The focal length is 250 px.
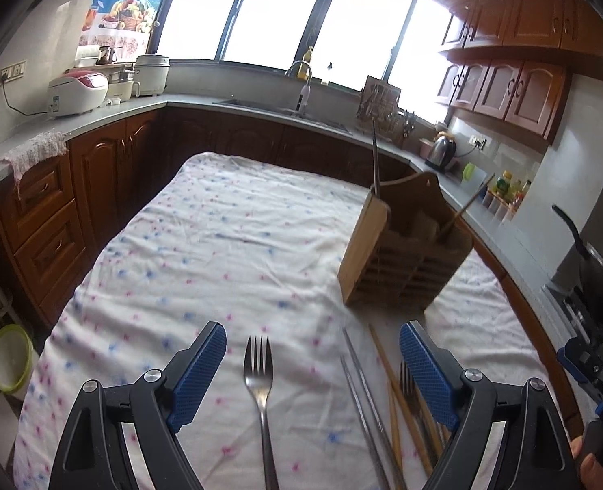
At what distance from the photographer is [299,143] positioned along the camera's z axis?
1.255 metres

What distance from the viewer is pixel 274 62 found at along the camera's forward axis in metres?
1.553

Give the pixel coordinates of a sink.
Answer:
(293,112)

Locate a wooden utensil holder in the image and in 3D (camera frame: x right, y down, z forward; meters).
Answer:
[405,250], at (0.119, 0.006, 0.270)

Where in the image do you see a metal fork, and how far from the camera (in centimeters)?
(261, 384), 20.2 centimeters

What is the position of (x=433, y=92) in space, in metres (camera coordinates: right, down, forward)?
(1.037, -1.254, 1.536)

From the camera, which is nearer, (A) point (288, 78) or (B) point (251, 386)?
(B) point (251, 386)

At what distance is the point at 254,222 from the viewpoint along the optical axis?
41.2 centimetres

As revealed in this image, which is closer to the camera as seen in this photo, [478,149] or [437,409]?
[437,409]

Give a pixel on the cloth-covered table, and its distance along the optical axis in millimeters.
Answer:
(212, 238), 350 millimeters

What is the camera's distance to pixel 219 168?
55.6cm

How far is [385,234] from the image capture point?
0.255 metres

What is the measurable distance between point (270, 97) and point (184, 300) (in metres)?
1.780

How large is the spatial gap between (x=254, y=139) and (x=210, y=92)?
83.2 centimetres

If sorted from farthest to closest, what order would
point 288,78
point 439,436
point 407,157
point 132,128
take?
1. point 288,78
2. point 407,157
3. point 132,128
4. point 439,436

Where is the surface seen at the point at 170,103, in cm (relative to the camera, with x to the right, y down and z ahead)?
(-72.9, -78.7, 108.3)

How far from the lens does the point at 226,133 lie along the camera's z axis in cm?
121.2

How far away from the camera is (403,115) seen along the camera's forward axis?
146.1 centimetres

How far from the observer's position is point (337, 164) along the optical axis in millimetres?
1324

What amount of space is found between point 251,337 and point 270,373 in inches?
1.73

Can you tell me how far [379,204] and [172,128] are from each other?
53.62 inches
